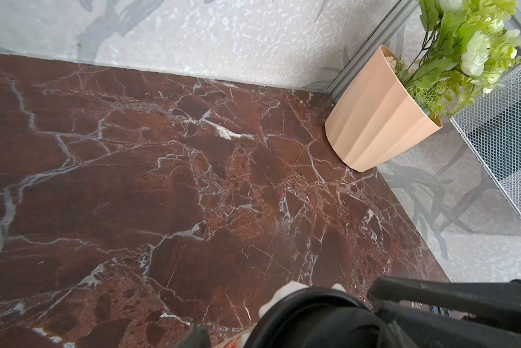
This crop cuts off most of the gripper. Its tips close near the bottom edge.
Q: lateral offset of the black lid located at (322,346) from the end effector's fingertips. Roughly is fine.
1 centimetre to the right

